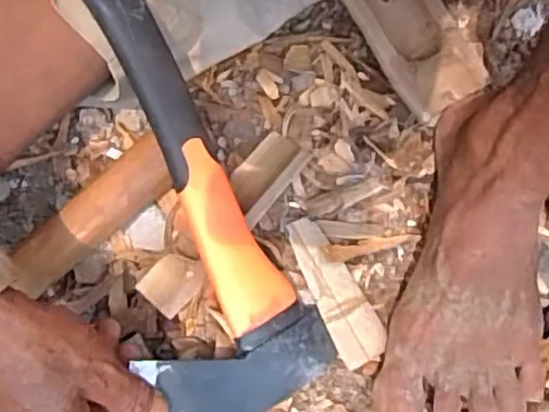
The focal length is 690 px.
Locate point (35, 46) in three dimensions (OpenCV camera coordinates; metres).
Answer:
(-0.145, -0.097, 0.402)

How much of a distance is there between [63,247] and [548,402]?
33.1 centimetres

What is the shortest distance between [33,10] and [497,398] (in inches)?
14.56

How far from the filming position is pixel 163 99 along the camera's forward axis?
41.9 centimetres

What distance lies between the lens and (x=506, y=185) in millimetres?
407

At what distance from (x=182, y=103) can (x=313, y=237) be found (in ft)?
0.435

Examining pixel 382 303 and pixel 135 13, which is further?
pixel 382 303

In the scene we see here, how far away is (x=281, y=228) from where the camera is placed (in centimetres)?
50.4

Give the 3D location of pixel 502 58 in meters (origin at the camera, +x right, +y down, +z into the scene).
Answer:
(0.172, -0.112, 0.530)

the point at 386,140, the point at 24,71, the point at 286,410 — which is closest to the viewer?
the point at 24,71

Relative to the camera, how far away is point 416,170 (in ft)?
1.666

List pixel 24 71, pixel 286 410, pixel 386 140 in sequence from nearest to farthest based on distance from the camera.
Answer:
pixel 24 71, pixel 286 410, pixel 386 140

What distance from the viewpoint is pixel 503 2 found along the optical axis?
20.73 inches

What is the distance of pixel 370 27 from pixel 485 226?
6.10 inches

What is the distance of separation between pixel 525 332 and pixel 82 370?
283 millimetres

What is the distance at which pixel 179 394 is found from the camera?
0.415m

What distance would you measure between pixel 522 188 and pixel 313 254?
0.141 metres

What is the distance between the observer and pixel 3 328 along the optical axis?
31.8 centimetres

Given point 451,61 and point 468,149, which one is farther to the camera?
point 451,61

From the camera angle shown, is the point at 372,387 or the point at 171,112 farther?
the point at 372,387

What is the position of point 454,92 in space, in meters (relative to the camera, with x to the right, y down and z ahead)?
(0.129, -0.082, 0.502)

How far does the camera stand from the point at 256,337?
1.453ft

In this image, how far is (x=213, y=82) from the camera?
1.717 feet
